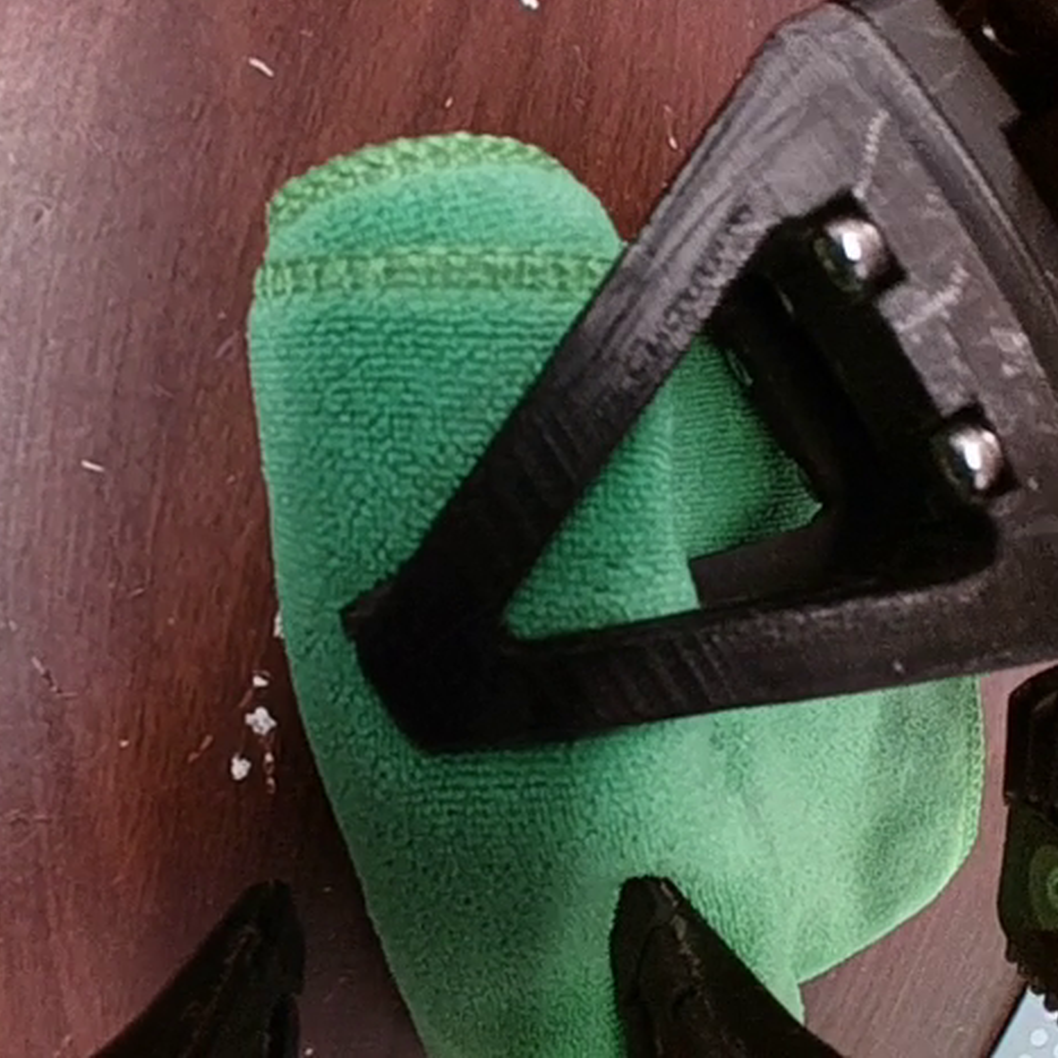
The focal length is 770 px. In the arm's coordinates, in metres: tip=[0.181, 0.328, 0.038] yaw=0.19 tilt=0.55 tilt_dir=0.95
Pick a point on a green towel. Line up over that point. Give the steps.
Green towel: at (429, 270)
Spot straight below the gripper: (460, 921)
Gap right in the picture ≈ -0.006 m
Gap up in the picture ≈ 0.081 m
Picture right, in the arm's axes = (cos(yaw), sin(yaw)) = (cos(0.19), sin(0.19)) = (0.982, 0.189)
Picture up, in the arm's axes = (-sin(yaw), cos(yaw)) = (-0.189, 0.982)
Move = gap right · picture right + gap up · picture up = -0.006 · (0.982, 0.189) + 0.081 · (-0.189, 0.982) = (-0.021, 0.078) m
Target = tip + move = (0.181, 0.328) + (-0.021, 0.078) = (0.160, 0.406) m
Length of the move = √((-0.021)² + 0.078²) = 0.081 m
Lined up before moving (within 0.02 m)? 0.081 ≥ 0.02, so no
